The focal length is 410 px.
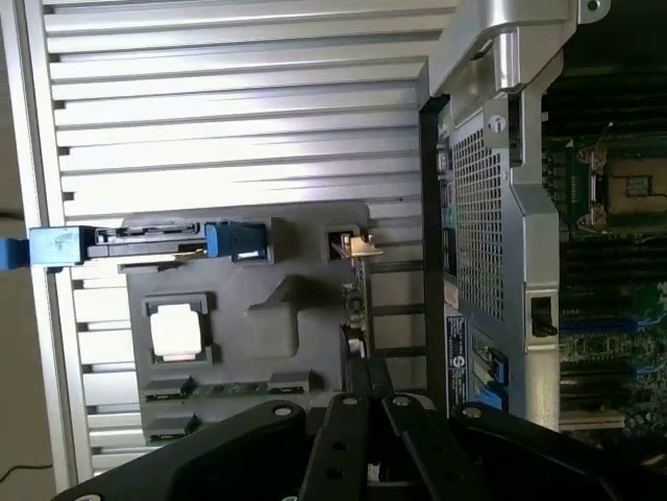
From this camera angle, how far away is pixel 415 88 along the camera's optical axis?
0.348m

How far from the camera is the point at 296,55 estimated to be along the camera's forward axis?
0.348 m

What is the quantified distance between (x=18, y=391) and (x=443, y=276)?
1.422 meters

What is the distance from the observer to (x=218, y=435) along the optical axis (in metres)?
0.091

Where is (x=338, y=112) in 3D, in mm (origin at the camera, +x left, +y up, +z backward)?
(-5, 123, -352)

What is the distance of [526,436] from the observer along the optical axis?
94 millimetres

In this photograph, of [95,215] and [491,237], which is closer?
[491,237]

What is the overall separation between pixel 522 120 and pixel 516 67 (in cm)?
2.6

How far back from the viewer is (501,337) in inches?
8.85

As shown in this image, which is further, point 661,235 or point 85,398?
point 85,398

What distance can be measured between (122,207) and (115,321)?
0.104 m

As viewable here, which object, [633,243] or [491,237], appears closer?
[491,237]

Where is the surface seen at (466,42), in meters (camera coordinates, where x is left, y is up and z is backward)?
(-0.071, 0.113, -0.216)

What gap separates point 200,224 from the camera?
0.208 m

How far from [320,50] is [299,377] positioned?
27.9 centimetres

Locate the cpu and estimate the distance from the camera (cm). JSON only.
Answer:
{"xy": [175, 333], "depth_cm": 34.5}

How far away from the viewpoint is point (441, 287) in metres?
0.344

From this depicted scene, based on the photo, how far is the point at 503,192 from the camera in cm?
21.2
